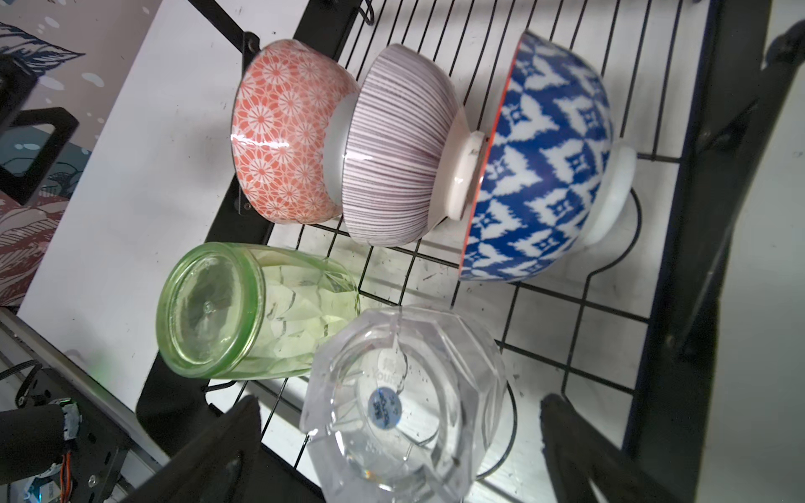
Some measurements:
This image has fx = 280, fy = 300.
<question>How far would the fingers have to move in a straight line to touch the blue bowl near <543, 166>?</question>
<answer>That's about 0.093 meters.</answer>
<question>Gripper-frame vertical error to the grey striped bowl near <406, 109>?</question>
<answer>It's 0.082 meters up in the gripper's frame.</answer>
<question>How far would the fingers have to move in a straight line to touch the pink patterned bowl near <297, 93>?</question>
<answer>That's about 0.154 meters.</answer>
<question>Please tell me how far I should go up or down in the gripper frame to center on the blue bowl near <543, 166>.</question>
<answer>Shift 0.066 meters up.</answer>
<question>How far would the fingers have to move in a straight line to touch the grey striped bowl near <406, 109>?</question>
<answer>That's about 0.116 meters.</answer>
